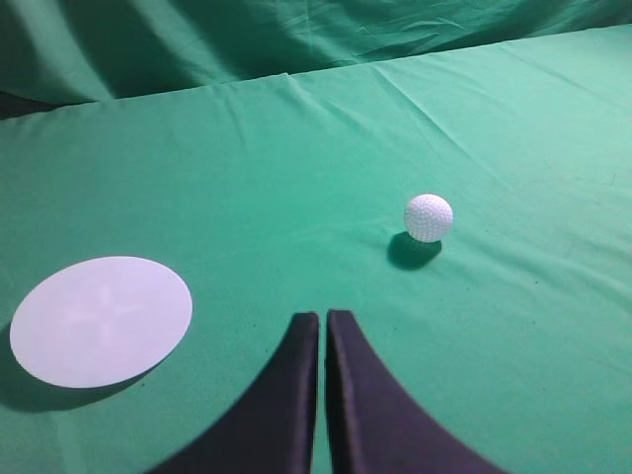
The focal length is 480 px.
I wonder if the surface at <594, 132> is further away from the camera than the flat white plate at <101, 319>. yes
